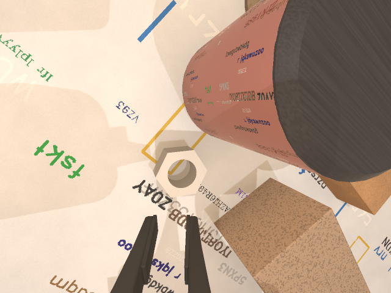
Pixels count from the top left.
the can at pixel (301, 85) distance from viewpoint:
5.6 cm
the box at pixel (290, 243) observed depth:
13.1 cm
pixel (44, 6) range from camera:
12.5 cm
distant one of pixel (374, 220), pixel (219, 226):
pixel (374, 220)
